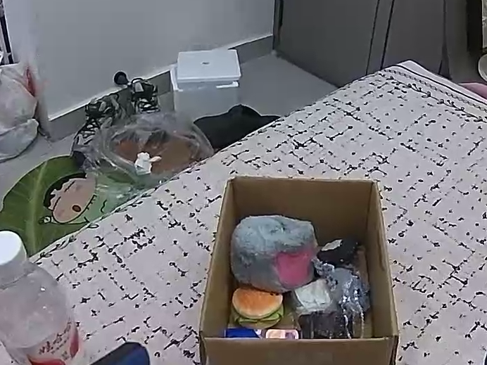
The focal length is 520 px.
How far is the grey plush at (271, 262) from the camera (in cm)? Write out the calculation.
True span ≈ 7.4 cm
Edge pixels: (269, 291), (276, 216)
Apparent span = sqrt((276 - 269)^2 + (291 - 216)^2) = 75 px
Distance = focal length * true span / apparent span = 520 * 7.4 / 75 = 51.3 cm
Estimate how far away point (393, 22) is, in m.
1.525
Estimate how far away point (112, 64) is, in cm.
147.8
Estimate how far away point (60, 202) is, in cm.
124.1
